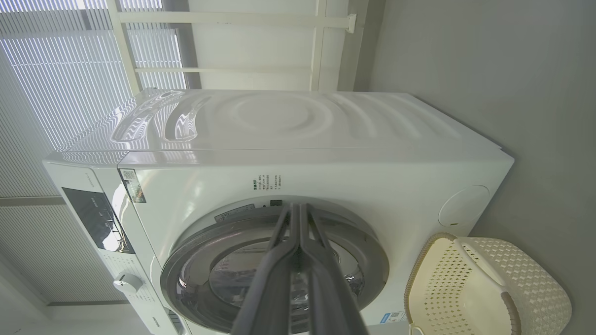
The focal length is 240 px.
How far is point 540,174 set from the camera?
42.9 centimetres

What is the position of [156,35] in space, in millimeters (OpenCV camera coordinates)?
(-679, -631, 1180)

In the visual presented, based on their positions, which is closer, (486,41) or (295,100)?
(486,41)

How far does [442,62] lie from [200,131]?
668 mm

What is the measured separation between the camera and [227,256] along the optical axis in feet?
1.543

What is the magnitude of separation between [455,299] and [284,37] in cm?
125.4

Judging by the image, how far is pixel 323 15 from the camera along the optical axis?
1.153m

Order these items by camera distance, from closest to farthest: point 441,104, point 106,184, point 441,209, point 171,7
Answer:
point 106,184, point 441,209, point 441,104, point 171,7

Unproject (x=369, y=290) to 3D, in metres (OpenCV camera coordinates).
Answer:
(0.160, 0.276, 0.524)

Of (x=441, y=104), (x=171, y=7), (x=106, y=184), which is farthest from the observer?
(x=171, y=7)

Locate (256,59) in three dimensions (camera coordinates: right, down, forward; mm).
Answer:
(-213, -543, 1272)

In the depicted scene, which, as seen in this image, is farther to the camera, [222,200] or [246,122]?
[246,122]

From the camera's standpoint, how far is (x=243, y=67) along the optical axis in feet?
4.219

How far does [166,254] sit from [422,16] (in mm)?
971

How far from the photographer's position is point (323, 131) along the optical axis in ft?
1.719

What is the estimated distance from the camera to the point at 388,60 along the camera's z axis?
99.3 cm

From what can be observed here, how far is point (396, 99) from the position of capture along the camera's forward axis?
0.802m

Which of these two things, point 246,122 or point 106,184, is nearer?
point 106,184

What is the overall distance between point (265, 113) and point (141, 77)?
3.353 feet

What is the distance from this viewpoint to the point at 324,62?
1296 mm

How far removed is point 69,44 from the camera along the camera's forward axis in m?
1.166

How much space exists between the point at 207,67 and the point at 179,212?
3.508 feet

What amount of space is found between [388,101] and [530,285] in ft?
1.885
